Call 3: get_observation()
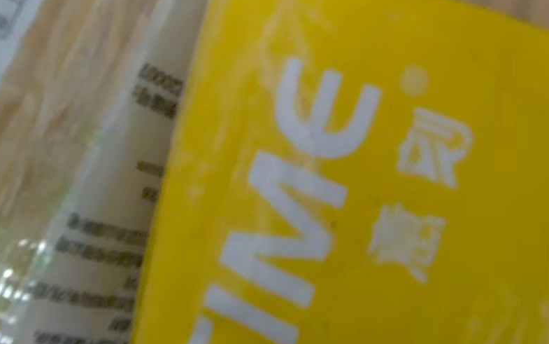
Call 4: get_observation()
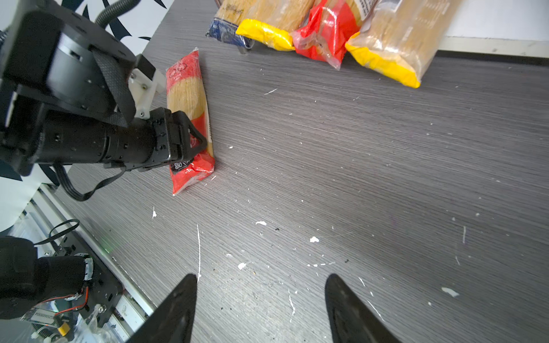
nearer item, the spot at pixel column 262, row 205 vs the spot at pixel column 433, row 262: The spot at pixel column 433, row 262
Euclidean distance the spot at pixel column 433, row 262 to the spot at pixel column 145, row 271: 39.1 cm
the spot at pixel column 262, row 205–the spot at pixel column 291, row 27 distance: 22.2 cm
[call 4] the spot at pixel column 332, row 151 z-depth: 27.1 cm
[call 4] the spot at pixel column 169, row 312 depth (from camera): 7.1 cm
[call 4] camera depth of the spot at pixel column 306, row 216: 25.5 cm
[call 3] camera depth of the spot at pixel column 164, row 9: 8.6 cm
